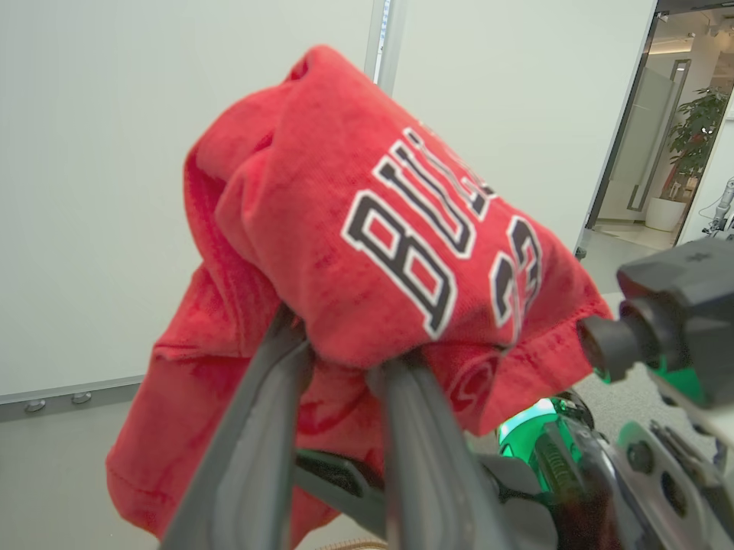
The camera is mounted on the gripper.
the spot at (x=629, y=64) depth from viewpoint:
1.26 m
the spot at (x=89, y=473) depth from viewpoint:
0.63 m
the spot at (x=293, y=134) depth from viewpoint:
0.07 m
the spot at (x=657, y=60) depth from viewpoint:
4.02 m
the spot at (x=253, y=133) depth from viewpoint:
0.08 m
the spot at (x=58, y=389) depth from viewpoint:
0.70 m
